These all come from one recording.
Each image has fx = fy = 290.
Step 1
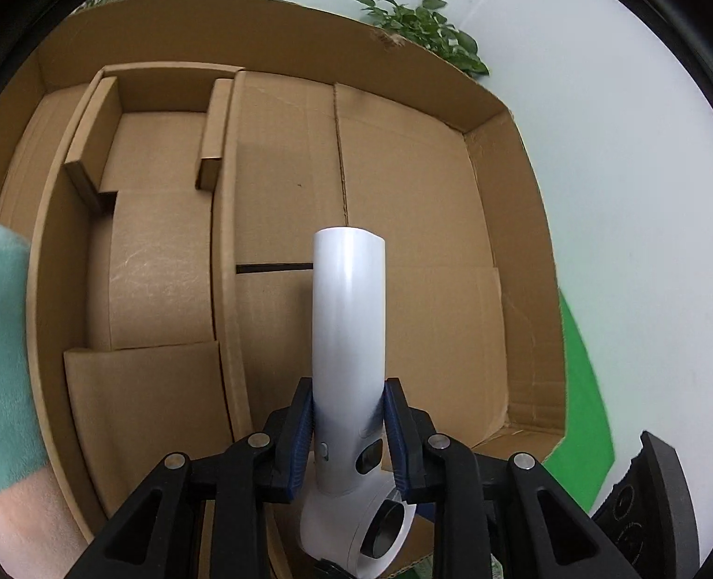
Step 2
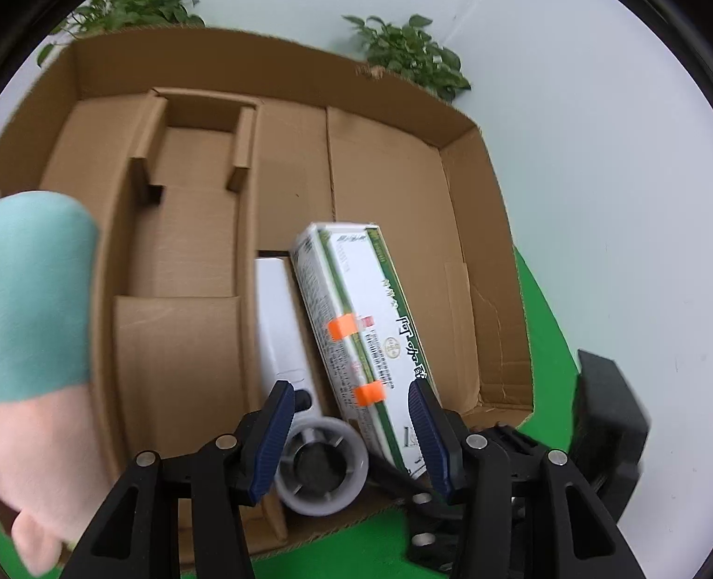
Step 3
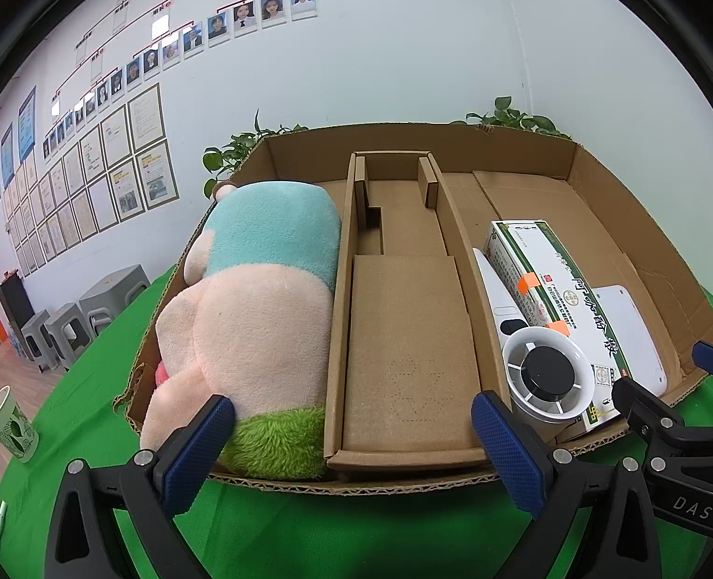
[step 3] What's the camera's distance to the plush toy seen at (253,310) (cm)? 11.8 cm
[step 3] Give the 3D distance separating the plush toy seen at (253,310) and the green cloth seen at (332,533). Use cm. 13.5 cm
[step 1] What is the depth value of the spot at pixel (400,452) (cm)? 7.1 cm
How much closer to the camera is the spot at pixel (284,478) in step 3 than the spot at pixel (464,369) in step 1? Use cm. 13.1 cm
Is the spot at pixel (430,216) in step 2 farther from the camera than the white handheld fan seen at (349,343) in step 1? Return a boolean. true
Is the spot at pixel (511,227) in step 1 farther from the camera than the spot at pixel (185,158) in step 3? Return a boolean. false
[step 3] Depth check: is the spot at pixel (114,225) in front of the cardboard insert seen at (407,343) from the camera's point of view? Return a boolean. false
